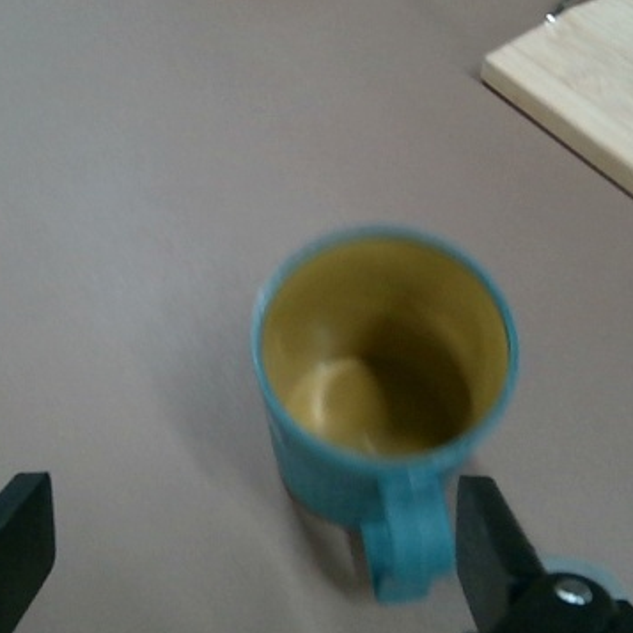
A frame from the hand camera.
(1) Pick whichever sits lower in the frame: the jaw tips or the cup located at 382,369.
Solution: The jaw tips.
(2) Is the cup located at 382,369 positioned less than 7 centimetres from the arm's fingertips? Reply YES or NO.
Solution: NO.
